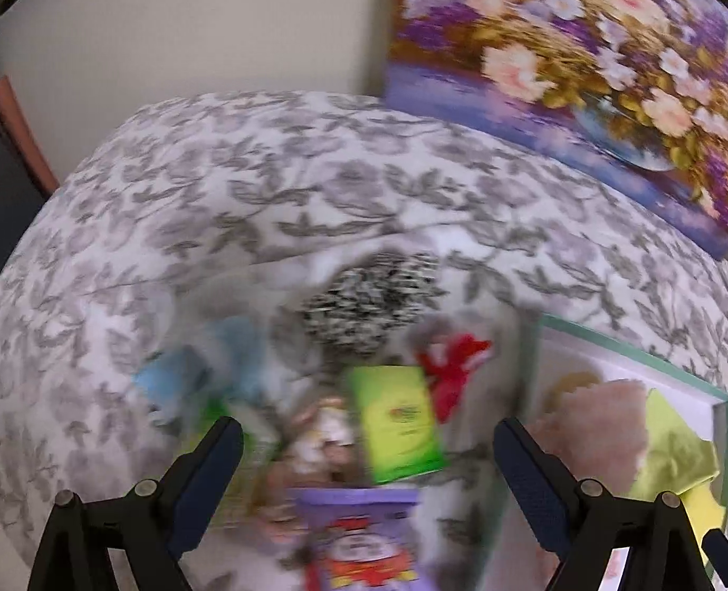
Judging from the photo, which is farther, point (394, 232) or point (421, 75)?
point (421, 75)

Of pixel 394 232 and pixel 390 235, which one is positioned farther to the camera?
pixel 394 232

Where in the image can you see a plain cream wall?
(183, 38)

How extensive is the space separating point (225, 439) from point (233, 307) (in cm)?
14.9

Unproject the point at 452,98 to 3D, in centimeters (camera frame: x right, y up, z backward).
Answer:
(10.8, 24.8, -33.8)

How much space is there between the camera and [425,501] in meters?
0.163

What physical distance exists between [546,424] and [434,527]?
0.312 feet

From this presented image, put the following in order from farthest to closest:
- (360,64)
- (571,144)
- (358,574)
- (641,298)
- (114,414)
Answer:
(360,64)
(571,144)
(641,298)
(114,414)
(358,574)

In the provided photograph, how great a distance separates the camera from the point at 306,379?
0.202m

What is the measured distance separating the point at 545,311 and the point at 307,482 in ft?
0.696

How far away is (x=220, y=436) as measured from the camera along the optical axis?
0.291ft

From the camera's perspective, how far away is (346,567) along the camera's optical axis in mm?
114

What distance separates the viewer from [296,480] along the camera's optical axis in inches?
5.84

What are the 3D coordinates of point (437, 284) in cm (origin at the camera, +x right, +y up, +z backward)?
(5.5, 0.8, -23.9)

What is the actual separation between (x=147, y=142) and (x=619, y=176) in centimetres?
66.7

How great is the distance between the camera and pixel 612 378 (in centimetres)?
19.7

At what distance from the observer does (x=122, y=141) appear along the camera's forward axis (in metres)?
0.388

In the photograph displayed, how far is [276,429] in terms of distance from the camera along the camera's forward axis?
185 mm
